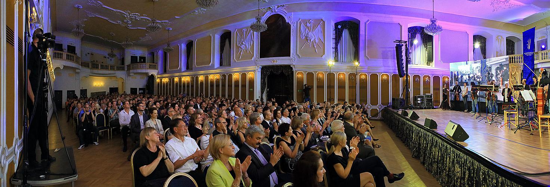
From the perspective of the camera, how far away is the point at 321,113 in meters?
5.67

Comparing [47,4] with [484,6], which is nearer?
[47,4]

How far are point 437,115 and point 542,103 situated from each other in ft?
10.5

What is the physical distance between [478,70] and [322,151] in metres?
11.6

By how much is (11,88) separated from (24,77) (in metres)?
0.62

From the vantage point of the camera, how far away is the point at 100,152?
5074 mm

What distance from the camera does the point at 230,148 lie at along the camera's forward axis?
1.98m

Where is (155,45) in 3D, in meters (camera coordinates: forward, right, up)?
(21.23, -10.29, 4.18)

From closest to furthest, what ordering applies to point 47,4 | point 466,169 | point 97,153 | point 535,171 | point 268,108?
1. point 535,171
2. point 466,169
3. point 97,153
4. point 268,108
5. point 47,4

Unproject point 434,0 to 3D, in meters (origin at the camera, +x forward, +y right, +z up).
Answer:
(10.98, 7.12, 4.13)

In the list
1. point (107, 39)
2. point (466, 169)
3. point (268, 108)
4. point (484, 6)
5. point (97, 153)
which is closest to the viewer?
point (466, 169)

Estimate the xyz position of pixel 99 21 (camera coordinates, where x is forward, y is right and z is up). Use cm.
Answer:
(1455, -1037, 428)

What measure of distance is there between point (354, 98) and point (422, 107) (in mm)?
3123

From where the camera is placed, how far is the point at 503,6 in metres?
11.2

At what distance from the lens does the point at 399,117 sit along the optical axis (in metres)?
7.91

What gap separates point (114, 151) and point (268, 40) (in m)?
9.46

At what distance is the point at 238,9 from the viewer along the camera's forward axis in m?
12.9

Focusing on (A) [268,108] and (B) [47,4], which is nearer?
(A) [268,108]

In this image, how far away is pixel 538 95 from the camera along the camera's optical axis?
5.34 metres

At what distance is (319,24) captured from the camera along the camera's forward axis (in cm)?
1246

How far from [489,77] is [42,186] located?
46.4 feet

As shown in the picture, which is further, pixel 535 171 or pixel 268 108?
pixel 268 108

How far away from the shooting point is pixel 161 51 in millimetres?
20719
